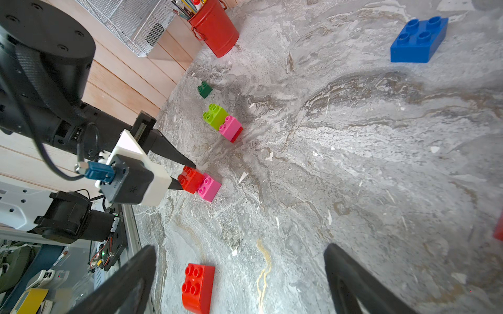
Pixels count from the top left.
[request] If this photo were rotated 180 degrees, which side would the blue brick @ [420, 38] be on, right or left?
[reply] left
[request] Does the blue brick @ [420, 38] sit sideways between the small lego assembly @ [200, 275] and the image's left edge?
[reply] no
